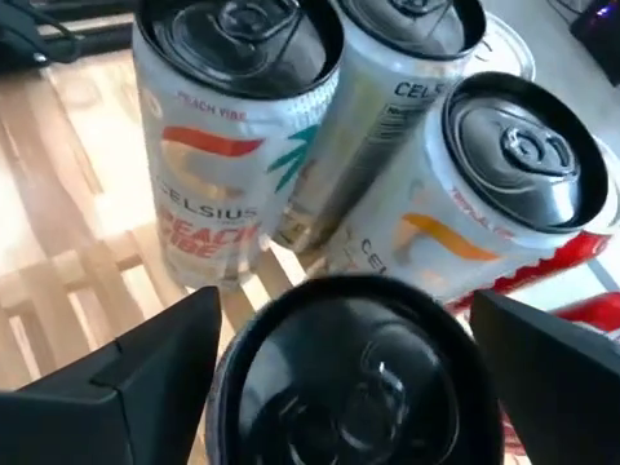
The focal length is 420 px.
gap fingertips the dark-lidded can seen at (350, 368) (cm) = 3
